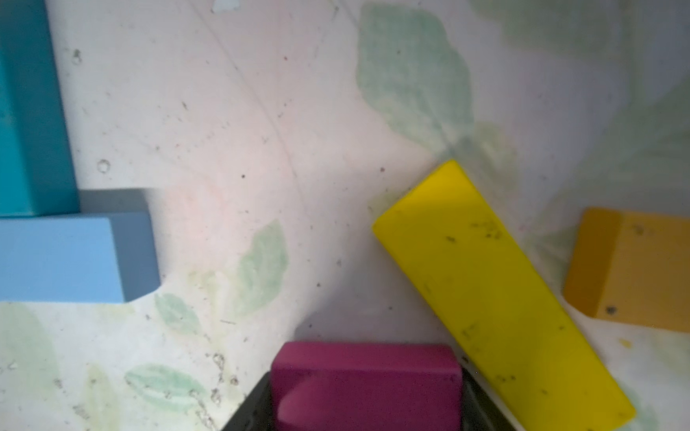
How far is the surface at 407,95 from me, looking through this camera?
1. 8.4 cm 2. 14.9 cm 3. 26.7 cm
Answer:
1
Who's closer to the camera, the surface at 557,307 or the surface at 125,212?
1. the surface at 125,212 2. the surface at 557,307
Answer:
2
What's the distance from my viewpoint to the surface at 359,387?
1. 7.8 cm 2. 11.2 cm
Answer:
1
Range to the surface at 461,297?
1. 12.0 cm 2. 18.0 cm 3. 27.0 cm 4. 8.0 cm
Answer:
4
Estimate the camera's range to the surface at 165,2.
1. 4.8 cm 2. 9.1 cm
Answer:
2
